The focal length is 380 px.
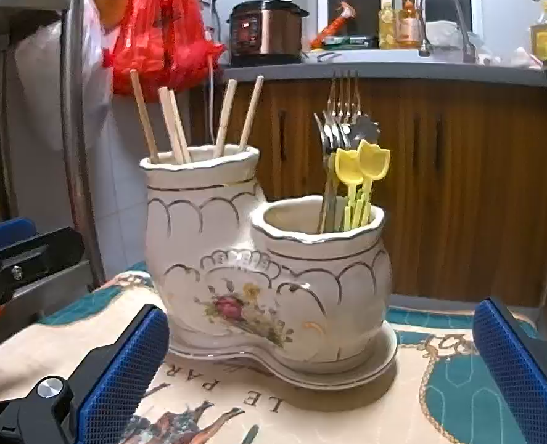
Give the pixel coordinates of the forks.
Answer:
[344,113]

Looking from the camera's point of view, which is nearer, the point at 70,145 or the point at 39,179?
the point at 70,145

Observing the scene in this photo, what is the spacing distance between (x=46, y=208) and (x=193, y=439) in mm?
827

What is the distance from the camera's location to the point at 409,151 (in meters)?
0.992

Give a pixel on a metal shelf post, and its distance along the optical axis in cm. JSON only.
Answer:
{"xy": [73, 71], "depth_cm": 49.2}

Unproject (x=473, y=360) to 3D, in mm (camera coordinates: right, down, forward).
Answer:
(146, 107, 243)

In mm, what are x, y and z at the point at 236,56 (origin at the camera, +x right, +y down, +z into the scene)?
(-142, -578, 1250)

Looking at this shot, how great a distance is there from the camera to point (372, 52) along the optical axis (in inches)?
57.16

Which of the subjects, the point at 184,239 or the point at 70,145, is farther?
the point at 70,145

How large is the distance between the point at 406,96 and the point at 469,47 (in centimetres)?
50.4

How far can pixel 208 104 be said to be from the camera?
4.046ft

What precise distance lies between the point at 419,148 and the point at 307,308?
0.894m

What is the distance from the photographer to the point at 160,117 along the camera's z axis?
1173mm

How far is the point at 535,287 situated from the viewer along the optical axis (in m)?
0.925

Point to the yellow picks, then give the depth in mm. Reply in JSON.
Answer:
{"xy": [366, 175], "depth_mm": 247}

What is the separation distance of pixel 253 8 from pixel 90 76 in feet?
2.329

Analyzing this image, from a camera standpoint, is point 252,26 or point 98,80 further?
point 252,26

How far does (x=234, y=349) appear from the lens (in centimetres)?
25.9

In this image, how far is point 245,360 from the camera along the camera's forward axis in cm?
28.0

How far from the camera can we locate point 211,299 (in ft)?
0.786
